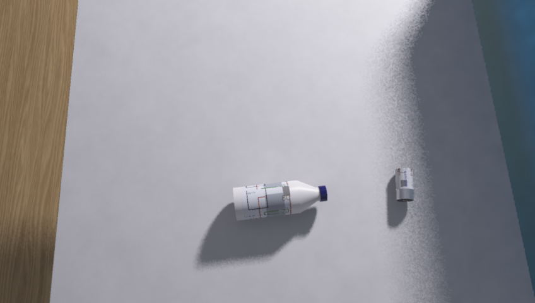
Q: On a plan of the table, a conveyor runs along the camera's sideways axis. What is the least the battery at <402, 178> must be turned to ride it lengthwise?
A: Around 87°
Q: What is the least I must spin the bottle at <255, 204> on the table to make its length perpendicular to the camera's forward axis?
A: Around 7°
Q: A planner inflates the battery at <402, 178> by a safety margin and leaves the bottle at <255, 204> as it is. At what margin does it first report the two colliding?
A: Around 13.6 cm
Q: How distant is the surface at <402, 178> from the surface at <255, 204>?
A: Around 28.7 cm
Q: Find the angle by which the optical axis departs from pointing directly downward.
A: Around 17°
